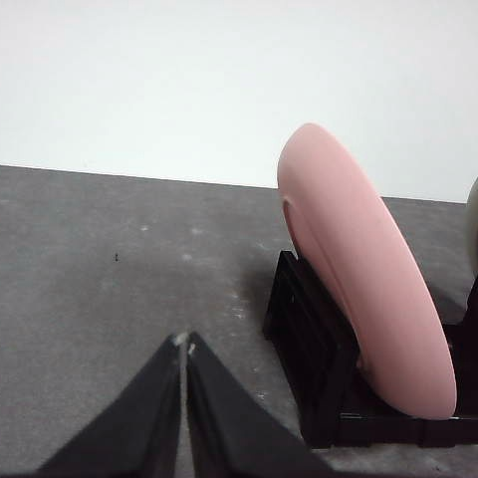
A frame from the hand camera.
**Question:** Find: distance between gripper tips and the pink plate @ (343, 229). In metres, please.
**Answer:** Distance from the claw tips to the pink plate @ (343, 229) is estimated at 0.133m.

